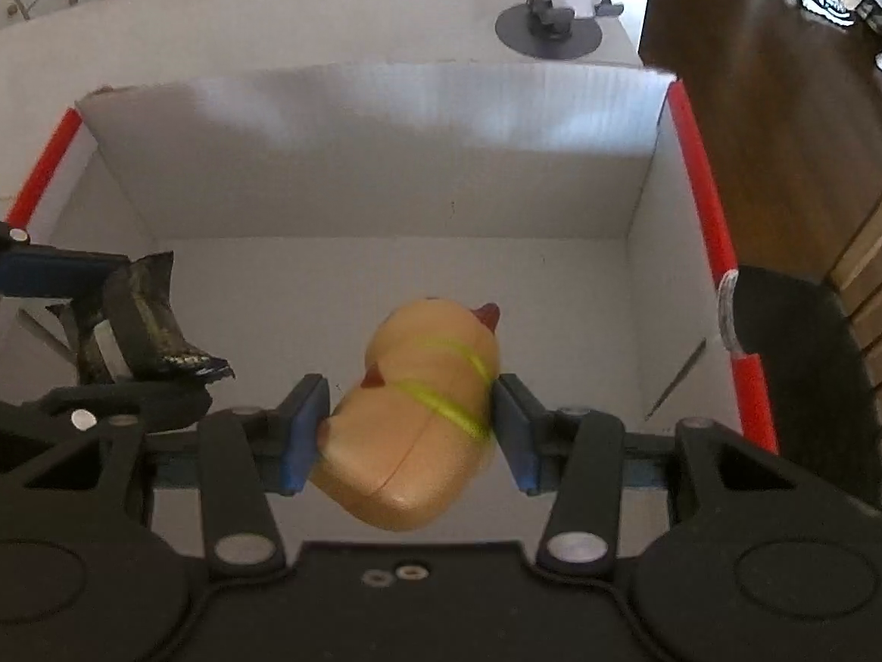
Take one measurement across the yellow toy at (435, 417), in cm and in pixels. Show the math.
Physical span ≈ 3.5 cm
Opposite edges: (365, 375), (488, 448)
Apparent span = sqrt((488 - 365)^2 + (448 - 375)^2) = 143 px
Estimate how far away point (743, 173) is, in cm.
127.3
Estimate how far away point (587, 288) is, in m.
0.271
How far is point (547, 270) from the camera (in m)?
0.280
